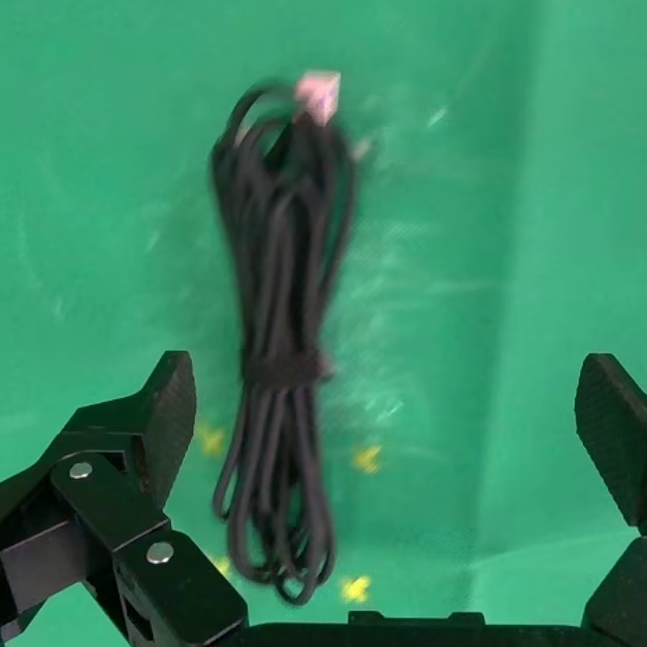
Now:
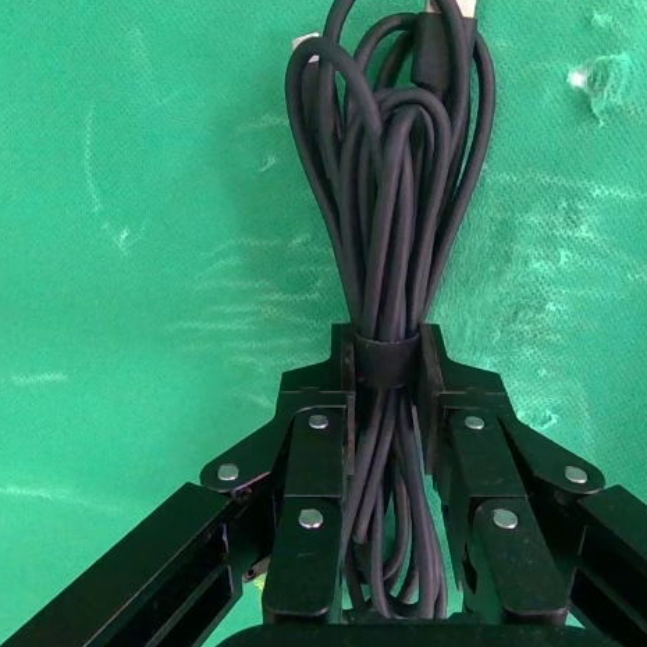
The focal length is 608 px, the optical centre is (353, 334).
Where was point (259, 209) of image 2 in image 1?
[152, 273]
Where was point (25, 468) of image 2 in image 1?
hidden
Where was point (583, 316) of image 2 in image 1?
[402, 323]
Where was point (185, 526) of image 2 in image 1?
on the gripper
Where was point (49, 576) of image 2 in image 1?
hidden
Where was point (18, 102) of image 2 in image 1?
out of view
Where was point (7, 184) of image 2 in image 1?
out of view
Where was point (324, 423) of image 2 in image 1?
on the gripper
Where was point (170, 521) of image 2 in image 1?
on the gripper
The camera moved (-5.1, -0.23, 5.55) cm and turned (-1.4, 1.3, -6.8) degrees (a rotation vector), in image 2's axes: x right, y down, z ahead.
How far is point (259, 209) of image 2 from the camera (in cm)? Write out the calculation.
Same point in image 1: (152, 273)
Lens distortion: small
With the camera's turn undone = (152, 273) rotated by (1.4, -1.3, 6.8) degrees = (146, 233)
Parallax in x = 146 - 259 = -113 px
Pixels from centre = 146 - 353 = -207 px
Depth = (focal length × move right - pixels from centre × move ahead) / parallax = (608 × (-5.1) - (-207) × 5.55) / (-113) = (-3100.8 - (-1148.85)) / (-113) = -1951.95 / (-113) = 17.3 cm
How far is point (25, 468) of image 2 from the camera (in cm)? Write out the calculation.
Same point in image 1: hidden, so can't triangulate
Depth ≈ 20.1 cm
